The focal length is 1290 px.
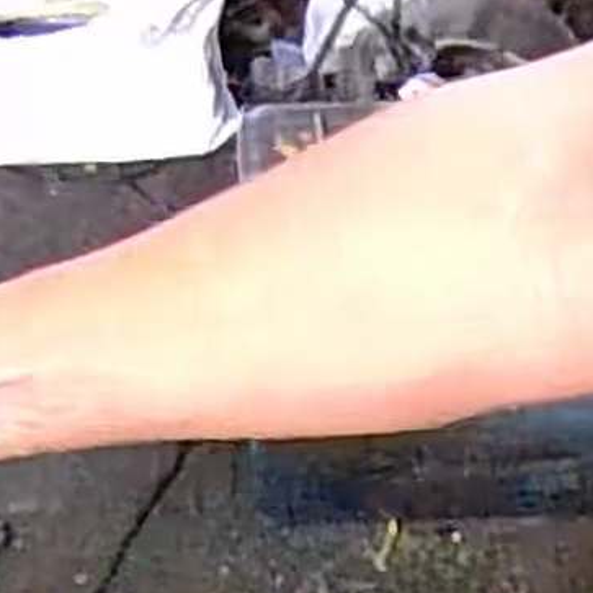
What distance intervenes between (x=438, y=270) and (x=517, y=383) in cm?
3.6

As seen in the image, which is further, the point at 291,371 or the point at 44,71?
the point at 44,71

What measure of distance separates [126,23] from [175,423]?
113.2 centimetres

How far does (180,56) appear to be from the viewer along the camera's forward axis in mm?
1516

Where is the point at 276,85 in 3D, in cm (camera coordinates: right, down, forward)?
(-2.8, -29.3, 181.5)

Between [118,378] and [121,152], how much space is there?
130.0 cm

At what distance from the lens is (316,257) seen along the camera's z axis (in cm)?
36.8

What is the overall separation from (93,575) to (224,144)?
62.0 centimetres

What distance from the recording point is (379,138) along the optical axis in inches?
14.59

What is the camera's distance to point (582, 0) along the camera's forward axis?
67.25 inches

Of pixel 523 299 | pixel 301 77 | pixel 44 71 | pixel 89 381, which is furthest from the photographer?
pixel 301 77

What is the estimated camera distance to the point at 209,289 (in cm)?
38.8

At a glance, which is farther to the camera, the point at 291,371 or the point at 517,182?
the point at 291,371

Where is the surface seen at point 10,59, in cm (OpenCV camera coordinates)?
(-33.7, -27.9, 151.9)

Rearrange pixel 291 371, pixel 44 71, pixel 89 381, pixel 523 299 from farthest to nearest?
pixel 44 71 → pixel 89 381 → pixel 291 371 → pixel 523 299

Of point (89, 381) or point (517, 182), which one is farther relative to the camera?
point (89, 381)

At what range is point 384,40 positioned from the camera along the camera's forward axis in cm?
154.6

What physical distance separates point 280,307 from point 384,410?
0.139ft

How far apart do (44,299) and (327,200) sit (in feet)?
0.37

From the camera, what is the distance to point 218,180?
172.7 centimetres

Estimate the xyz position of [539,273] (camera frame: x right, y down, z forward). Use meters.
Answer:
(0.061, -0.006, 0.327)

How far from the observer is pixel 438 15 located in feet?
5.12

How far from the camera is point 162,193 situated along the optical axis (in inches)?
67.29
